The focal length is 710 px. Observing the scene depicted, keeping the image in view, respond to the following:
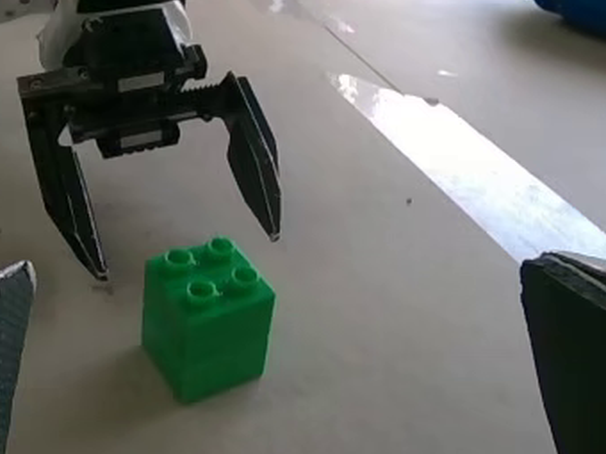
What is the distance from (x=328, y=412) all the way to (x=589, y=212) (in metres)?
0.196

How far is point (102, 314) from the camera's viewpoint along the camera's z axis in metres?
0.260

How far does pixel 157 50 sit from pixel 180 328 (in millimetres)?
110

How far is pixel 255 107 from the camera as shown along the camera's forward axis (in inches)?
11.64

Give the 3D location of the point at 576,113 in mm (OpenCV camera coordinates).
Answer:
(171, -73, 469)

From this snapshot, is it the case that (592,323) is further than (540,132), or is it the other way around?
(540,132)

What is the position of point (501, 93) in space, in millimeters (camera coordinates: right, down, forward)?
(128, -87, 479)

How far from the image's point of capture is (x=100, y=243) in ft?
0.961

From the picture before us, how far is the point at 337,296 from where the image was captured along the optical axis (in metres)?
0.288

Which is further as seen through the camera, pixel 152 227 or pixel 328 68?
pixel 328 68

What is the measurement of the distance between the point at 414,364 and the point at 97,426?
4.50 inches

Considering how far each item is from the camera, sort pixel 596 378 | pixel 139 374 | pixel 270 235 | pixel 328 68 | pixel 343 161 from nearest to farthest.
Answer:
pixel 596 378 < pixel 139 374 < pixel 270 235 < pixel 343 161 < pixel 328 68

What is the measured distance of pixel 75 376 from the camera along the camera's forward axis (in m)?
0.235

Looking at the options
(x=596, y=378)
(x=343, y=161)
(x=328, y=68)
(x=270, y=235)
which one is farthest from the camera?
(x=328, y=68)

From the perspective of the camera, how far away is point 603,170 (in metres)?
0.408

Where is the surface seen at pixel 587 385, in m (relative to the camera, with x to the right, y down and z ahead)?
(0.032, 0.018, 0.086)

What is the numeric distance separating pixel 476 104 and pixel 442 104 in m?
0.023

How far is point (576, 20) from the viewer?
61.1cm

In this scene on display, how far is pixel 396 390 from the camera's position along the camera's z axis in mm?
253

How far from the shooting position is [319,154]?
378mm

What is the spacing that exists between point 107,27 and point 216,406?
0.146 m

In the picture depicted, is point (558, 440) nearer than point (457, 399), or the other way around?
point (558, 440)
